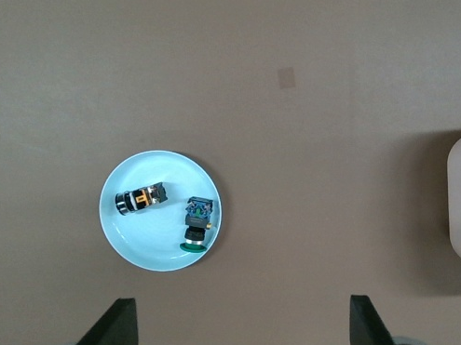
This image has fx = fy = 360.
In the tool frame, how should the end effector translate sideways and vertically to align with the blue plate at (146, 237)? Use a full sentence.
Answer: The alignment correction needed for the blue plate at (146, 237) in the end effector's frame is 7.1 inches to the left and 3.3 inches down.
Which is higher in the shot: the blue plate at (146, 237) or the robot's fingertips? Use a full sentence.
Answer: The blue plate at (146, 237) is higher in the shot.
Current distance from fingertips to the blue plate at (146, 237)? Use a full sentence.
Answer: The gap from the gripper tips to the blue plate at (146, 237) is around 17.4 inches.
